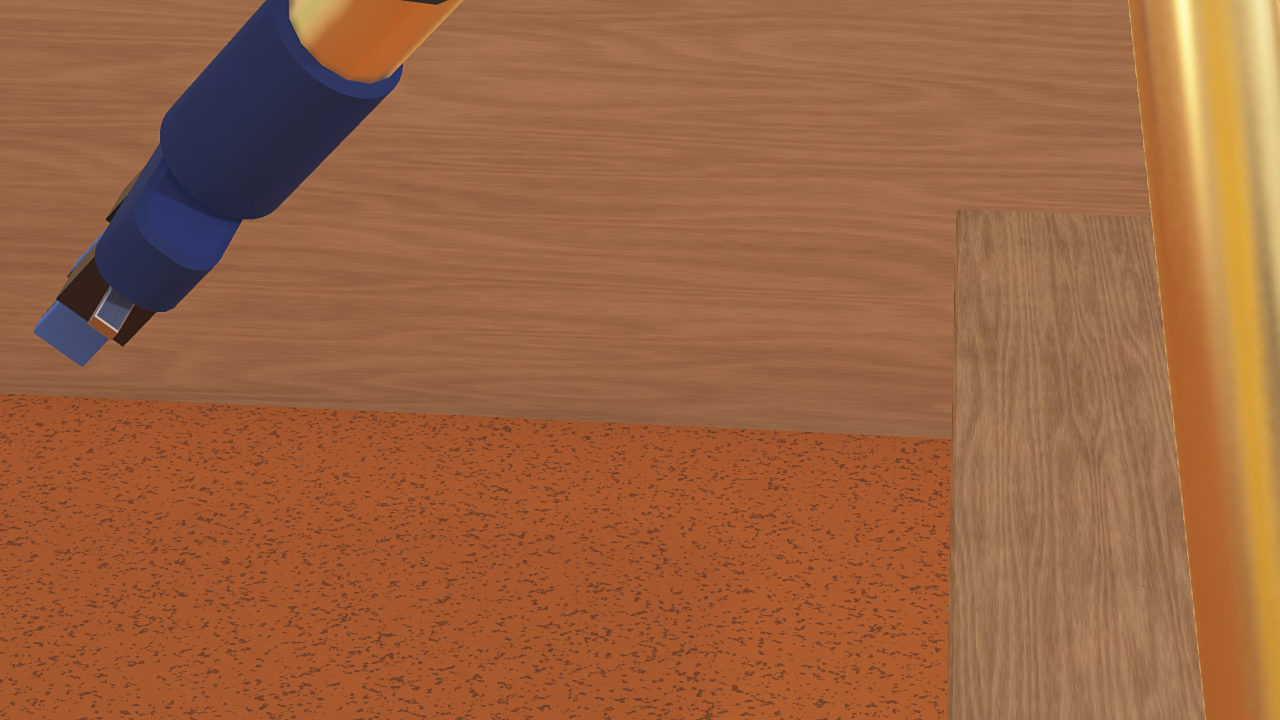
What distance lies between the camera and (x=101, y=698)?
3053 millimetres

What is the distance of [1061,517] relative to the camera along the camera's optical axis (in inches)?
57.30

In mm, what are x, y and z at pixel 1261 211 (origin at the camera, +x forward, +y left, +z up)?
(729, -174, 42)

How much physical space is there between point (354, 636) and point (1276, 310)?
2.551 m

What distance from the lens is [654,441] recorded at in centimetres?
380.1

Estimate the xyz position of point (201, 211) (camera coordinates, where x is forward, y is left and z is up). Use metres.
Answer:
(0.869, 0.146, 0.050)

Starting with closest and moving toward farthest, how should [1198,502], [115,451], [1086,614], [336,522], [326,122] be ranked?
[1198,502] < [326,122] < [1086,614] < [336,522] < [115,451]

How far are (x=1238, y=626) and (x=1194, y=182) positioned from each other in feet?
0.442

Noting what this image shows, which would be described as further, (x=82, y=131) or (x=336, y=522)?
(x=82, y=131)

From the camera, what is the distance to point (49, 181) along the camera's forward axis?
383.7 centimetres

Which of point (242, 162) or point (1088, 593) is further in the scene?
point (1088, 593)

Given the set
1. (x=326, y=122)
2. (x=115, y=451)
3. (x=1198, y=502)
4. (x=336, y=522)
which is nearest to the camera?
(x=1198, y=502)

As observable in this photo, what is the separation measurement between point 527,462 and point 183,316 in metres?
0.585

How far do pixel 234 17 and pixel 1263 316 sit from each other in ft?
10.207

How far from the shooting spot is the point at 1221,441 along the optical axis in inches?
29.50

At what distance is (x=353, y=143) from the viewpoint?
376.3cm

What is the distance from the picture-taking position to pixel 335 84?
2.700 feet

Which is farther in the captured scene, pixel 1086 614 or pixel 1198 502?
pixel 1086 614

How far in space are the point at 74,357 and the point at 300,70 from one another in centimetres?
17.5

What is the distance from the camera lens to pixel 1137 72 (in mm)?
735

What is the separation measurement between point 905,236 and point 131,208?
2.913 meters

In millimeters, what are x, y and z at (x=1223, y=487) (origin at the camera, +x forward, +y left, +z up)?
(753, -169, -37)

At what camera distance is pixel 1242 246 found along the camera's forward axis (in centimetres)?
73.1
